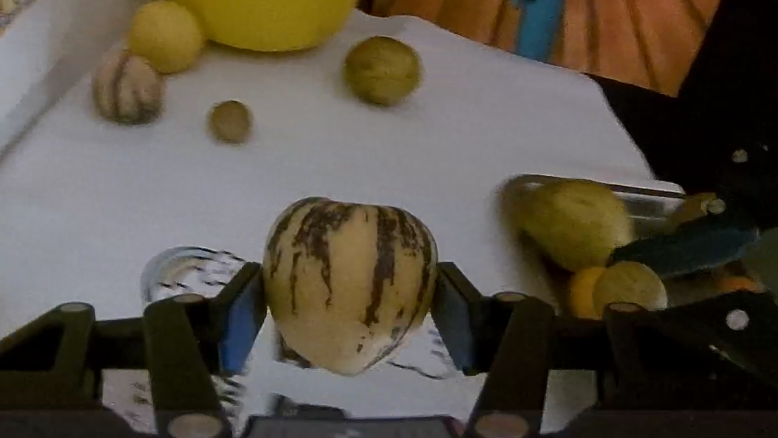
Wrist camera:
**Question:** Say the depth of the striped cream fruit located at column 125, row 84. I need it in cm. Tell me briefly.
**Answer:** Somewhere near 31.1 cm.

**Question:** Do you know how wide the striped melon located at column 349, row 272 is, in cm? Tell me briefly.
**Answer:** Close to 4.6 cm.

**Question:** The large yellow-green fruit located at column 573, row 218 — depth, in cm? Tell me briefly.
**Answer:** It's roughly 26.4 cm from the lens.

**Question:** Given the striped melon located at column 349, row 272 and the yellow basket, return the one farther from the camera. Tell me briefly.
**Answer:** That would be the yellow basket.

